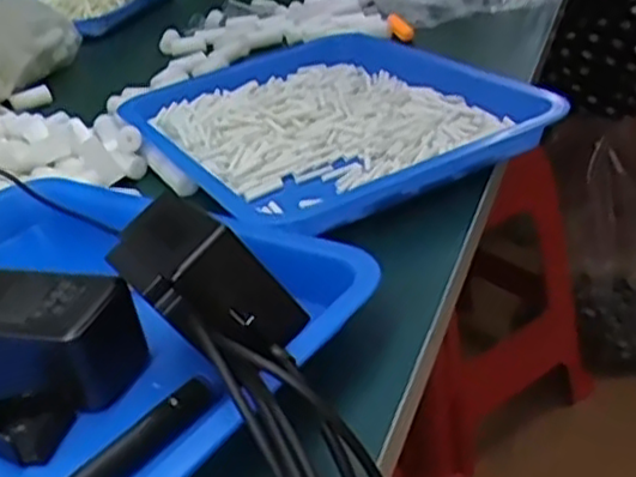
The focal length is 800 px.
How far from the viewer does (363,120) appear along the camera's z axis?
2.080 feet

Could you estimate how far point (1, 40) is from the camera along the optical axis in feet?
2.626

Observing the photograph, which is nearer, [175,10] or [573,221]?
[175,10]

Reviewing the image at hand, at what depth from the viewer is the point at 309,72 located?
2.491 feet

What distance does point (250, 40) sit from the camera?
88.7 cm

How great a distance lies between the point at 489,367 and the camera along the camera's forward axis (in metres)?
1.339

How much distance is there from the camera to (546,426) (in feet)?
4.507

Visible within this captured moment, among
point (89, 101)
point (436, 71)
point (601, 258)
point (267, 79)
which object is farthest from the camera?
point (601, 258)

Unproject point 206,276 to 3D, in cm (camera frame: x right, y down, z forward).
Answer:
(-5.0, 1.7, 35.5)

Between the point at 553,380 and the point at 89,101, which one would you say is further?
the point at 553,380

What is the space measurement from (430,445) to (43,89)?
2.603 ft

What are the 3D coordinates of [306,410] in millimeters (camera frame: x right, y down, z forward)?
(-5, 69, 323)

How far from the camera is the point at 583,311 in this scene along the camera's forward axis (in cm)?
148.2

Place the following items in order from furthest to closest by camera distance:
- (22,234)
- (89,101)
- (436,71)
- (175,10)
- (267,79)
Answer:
(175,10), (89,101), (267,79), (436,71), (22,234)

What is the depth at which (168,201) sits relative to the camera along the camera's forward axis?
39.2 cm

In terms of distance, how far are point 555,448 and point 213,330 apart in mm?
1144

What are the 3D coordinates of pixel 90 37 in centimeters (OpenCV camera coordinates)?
(-30.3, -26.7, 106.2)

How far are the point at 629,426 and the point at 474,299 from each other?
36.7 centimetres

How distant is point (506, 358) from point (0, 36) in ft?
3.076

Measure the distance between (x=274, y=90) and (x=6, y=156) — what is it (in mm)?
233

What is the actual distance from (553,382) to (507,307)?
0.194 meters

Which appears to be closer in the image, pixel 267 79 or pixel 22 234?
pixel 22 234

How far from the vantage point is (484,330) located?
1594 millimetres
